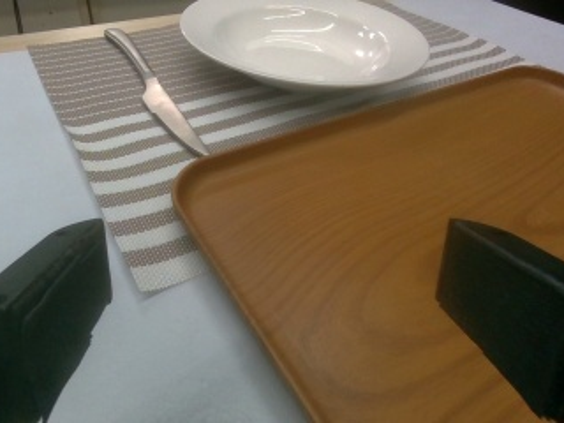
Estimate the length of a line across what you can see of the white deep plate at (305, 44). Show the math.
Actual size ≈ 19.5 cm
Edge pixels: (192, 44), (427, 44)
Apparent size = 427 - 192 = 235 px
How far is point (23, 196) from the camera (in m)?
0.21
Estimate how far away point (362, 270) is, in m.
0.19
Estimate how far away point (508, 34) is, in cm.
45.2
